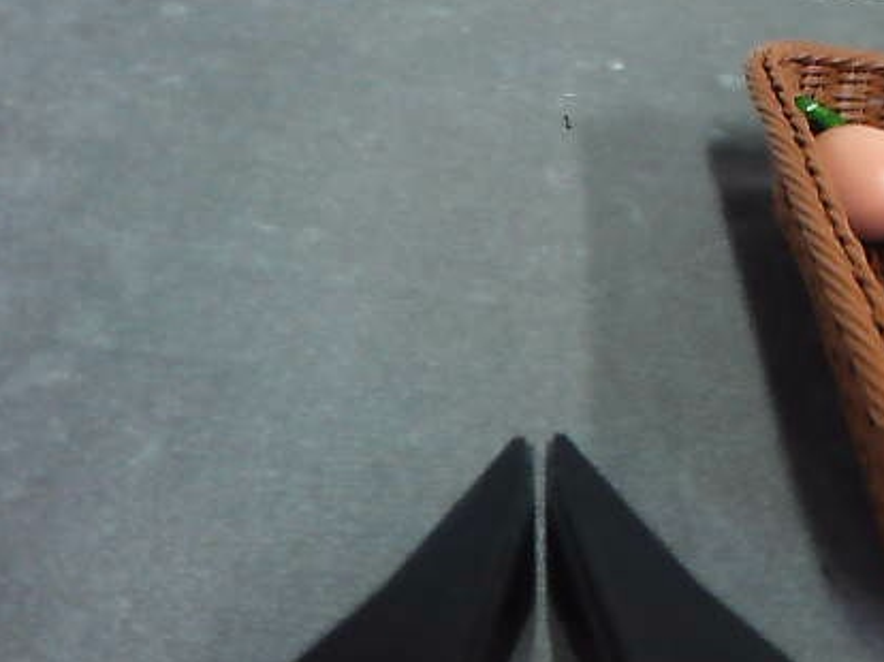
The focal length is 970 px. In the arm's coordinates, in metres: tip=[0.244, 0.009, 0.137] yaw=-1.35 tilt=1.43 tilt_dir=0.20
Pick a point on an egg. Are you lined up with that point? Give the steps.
Egg: at (874, 180)
Spot straight below the gripper: below the picture
Gap right in the picture ≈ 0.136 m
Gap up in the picture ≈ 0.245 m
Picture right, in the arm's axes = (cos(yaw), sin(yaw)) = (cos(-1.35), sin(-1.35)) = (0.219, -0.976)
Picture up, in the arm's axes = (-sin(yaw), cos(yaw)) = (0.976, 0.219)
Move = gap right × picture right + gap up × picture up = 0.136 × (0.219, -0.976) + 0.245 × (0.976, 0.219) = (0.269, -0.079) m
New position = tip + move = (0.244, 0.009) + (0.269, -0.079) = (0.513, -0.070) m
Length of the move = √(0.269² + (-0.079)²) = 0.280 m
Lined up (within 0.02 m)? 0.280 ≥ 0.02, so no
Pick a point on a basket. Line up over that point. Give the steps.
Basket: at (846, 248)
Spot straight below the gripper: below the picture
Gap right in the picture ≈ 0.095 m
Gap up in the picture ≈ 0.156 m
Picture right, in the arm's axes = (cos(yaw), sin(yaw)) = (cos(-1.35), sin(-1.35)) = (0.219, -0.976)
Picture up, in the arm's axes = (-sin(yaw), cos(yaw)) = (0.976, 0.219)
Move = gap right × picture right + gap up × picture up = 0.095 × (0.219, -0.976) + 0.156 × (0.976, 0.219) = (0.173, -0.059) m
New position = tip + move = (0.244, 0.009) + (0.173, -0.059) = (0.417, -0.050) m
Length of the move = √(0.173² + (-0.059)²) = 0.183 m
Lined up to begin with (within 0.02 m)? 0.183 ≥ 0.02, so no
